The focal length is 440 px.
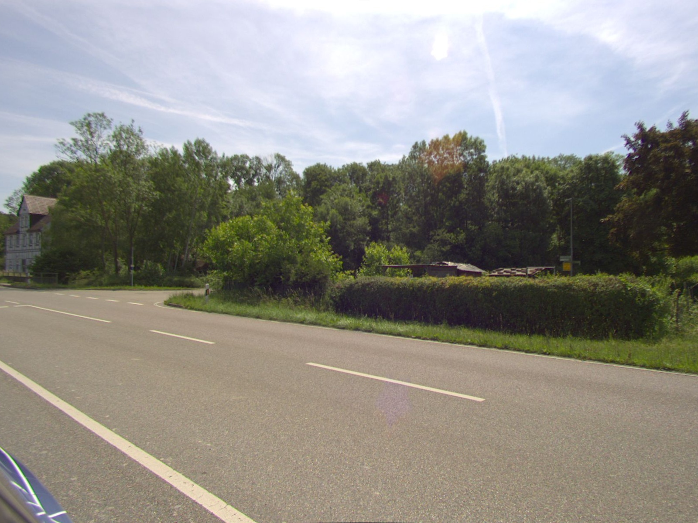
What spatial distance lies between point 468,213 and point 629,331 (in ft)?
131

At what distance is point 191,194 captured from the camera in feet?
152

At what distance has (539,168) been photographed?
53702mm

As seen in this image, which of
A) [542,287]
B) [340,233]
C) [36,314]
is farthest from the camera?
[340,233]

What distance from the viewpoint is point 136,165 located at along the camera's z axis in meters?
41.7

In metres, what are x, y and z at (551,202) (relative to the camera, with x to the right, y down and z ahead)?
(22.91, -6.57, 48.29)

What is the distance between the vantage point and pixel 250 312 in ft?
50.3

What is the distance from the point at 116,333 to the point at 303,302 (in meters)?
7.78

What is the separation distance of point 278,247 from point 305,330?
9.76 meters

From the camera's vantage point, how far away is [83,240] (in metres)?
55.4

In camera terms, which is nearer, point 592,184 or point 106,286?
point 106,286

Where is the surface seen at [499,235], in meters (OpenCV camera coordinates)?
(16.37, -2.76, 46.58)

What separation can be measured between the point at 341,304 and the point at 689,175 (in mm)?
24284

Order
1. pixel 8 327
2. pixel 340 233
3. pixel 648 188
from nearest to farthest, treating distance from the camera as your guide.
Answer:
pixel 8 327 → pixel 648 188 → pixel 340 233

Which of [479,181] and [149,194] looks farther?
[479,181]

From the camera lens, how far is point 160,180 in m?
46.3

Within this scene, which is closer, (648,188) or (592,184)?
(648,188)

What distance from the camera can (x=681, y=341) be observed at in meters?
8.53

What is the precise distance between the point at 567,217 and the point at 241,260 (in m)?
43.1

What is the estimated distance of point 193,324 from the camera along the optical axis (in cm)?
1278

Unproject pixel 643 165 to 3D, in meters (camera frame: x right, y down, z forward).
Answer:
(19.52, -6.17, 28.03)

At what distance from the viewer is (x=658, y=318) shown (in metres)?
9.56

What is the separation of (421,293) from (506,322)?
2.87 metres
